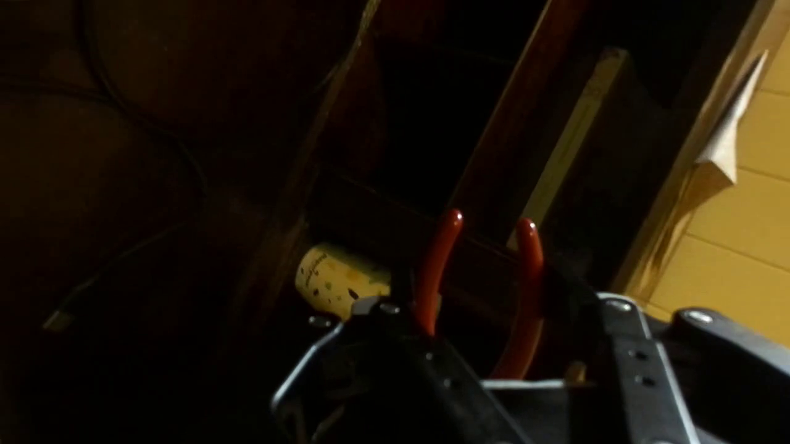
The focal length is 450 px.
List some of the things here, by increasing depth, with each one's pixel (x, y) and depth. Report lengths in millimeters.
black cable: [62, 316]; 273 mm
yellow patterned cup: [330, 277]; 376 mm

